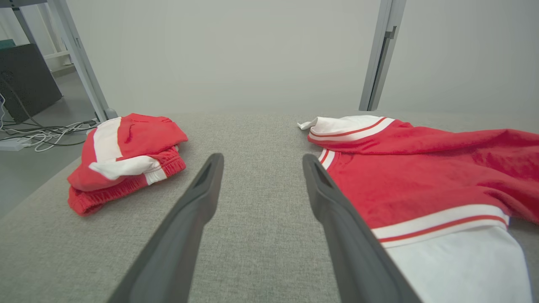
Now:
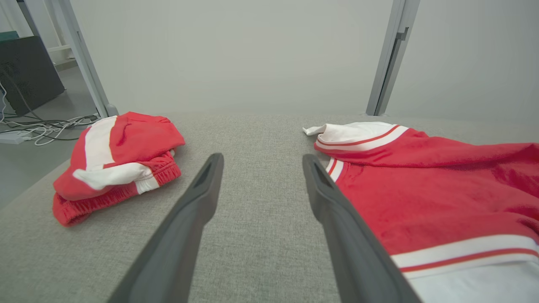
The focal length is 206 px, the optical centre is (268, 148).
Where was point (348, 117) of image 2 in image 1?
[340, 113]
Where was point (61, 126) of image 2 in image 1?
[61, 132]
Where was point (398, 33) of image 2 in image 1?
[387, 32]
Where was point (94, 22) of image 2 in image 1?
[93, 29]
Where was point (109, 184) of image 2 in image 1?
[122, 175]
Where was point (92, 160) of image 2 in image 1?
[101, 156]
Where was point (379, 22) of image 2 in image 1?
[368, 22]
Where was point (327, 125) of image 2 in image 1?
[319, 118]
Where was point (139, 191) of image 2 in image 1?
[148, 182]
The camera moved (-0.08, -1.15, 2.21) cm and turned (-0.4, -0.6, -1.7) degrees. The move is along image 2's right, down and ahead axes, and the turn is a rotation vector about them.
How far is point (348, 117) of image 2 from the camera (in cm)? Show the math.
In image 1: (340, 113)
Lens distortion: small
Corrected for the turn = (340, 113) rotated by (0.4, 0.6, 1.7) degrees = (344, 114)
Parallax in x = 344 - 348 = -4 px, too small to triangulate
Depth by eye ≈ 40.2 cm
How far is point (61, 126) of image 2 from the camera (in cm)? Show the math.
In image 1: (61, 132)
Lens distortion: too large to triangulate
Depth by eye ≈ 111.9 cm
